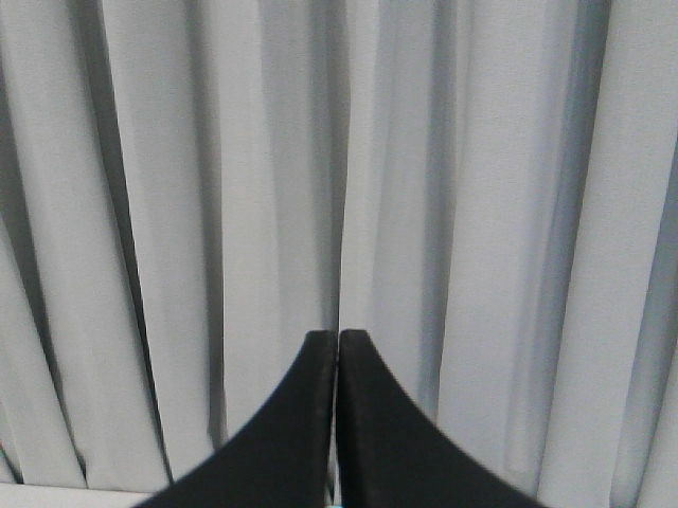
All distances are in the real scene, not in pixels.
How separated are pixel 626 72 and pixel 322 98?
0.26 metres

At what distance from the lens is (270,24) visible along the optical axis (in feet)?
1.44

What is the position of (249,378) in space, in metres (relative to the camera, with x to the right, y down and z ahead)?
(-0.098, 0.155, 0.594)

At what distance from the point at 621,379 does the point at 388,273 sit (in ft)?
0.86

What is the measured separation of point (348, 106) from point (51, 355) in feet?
1.52

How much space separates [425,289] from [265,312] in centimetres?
17.2

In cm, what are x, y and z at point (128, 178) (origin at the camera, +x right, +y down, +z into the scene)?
(-19.7, -6.0, 49.9)

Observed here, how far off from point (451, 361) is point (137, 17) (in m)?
0.45

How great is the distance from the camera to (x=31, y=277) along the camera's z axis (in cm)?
59.7

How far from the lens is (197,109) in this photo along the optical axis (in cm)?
50.2

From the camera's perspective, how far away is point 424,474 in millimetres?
63

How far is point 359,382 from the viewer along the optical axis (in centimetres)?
8.8

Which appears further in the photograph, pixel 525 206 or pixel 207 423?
pixel 207 423

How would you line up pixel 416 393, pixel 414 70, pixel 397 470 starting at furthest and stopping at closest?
pixel 416 393
pixel 414 70
pixel 397 470

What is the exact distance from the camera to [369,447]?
0.230 feet

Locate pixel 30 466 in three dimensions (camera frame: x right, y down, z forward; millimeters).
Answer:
(-401, 295, 689)

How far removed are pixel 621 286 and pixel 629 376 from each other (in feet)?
0.34

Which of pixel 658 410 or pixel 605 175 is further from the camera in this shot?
pixel 658 410

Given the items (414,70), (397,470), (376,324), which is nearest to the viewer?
(397,470)

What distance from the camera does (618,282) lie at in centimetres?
50.6

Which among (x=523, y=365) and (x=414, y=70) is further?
(x=523, y=365)

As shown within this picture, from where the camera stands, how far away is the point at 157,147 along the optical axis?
1.614ft

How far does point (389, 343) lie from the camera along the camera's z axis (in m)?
0.57
